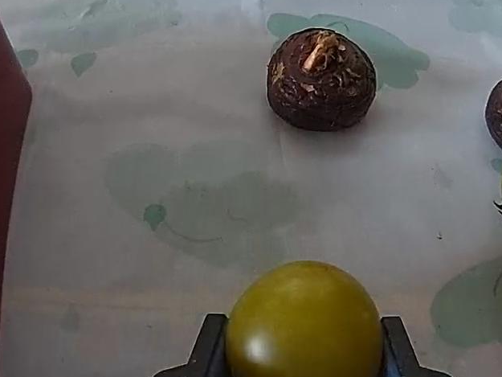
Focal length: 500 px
Operator: How far should the jaws open to grab the small brown fruit at (x=323, y=82)?
(A) 73 mm
(B) 37 mm
Robot: (B) 37 mm
Operator: Camera-to-small brown fruit at (x=323, y=82) range?
(A) 40 mm
(B) 80 mm
(C) 160 mm
Robot: (C) 160 mm
